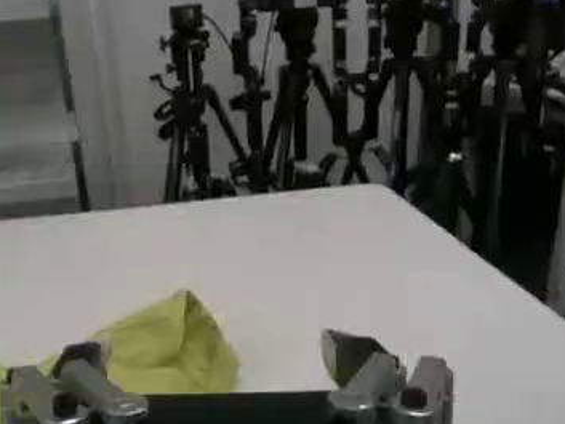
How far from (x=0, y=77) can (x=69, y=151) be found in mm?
278

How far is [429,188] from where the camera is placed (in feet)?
4.44

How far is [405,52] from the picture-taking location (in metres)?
1.35

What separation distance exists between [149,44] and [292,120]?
1.864ft

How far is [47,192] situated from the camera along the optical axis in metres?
1.06

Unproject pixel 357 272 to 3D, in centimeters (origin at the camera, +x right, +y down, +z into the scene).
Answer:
(6.9, 5.8, 51.1)

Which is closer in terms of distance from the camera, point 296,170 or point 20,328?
point 20,328

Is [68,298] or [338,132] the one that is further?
[338,132]

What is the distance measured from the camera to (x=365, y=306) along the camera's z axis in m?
0.45

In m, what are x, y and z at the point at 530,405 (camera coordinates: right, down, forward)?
(0.150, 0.118, 0.340)

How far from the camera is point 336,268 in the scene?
52.0 centimetres

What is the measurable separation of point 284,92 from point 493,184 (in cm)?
56.2

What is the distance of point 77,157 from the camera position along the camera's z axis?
3.200 feet

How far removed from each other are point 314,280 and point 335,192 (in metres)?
0.25

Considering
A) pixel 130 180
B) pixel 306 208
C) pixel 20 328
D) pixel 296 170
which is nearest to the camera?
pixel 20 328

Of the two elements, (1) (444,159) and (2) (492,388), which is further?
(1) (444,159)

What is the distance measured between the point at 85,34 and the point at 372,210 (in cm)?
81.2

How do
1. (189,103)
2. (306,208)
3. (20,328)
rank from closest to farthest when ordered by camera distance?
(20,328) → (306,208) → (189,103)

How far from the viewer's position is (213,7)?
5.310 feet

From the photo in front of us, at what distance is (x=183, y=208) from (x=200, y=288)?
0.22 metres

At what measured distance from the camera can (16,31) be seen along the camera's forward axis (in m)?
1.32

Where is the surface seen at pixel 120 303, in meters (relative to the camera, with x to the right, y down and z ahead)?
(-0.147, 0.083, 0.464)

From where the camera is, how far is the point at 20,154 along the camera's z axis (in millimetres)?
1311
